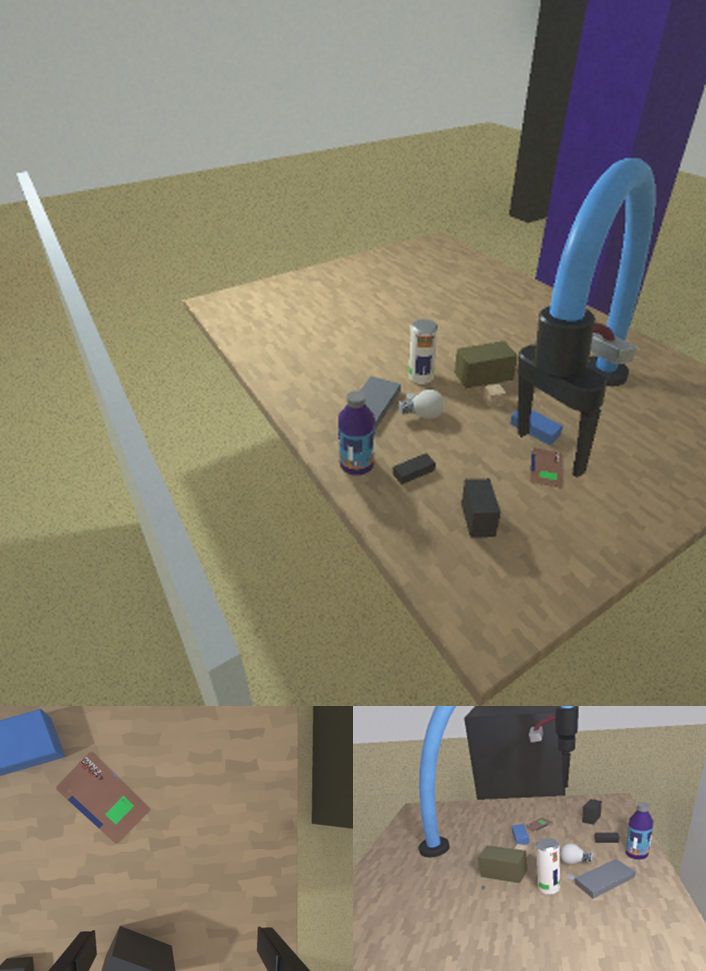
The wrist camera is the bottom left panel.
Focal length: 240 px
Could you check if the spot at (343, 866) is closer to the camera than 58 in?
Yes.
Could you check if the card near (102, 797) is closer to the camera than 20 in?
Yes.
Could you check if the block near (138, 953) is closer to the camera than 22 in?
Yes.
Could you check if the spot at (209, 858) is closer to the camera than 6 in?
No.
Could you check if the spot at (20, 722) is closer to the camera than 13 in?
Yes.
Could you check if the spot at (121, 725) is closer to the camera than 20 in?
Yes.
I want to know how far the spot at (279, 718) is from the camera.
10.5 in.
what depth is the spot at (240, 871) at
11.3 in.
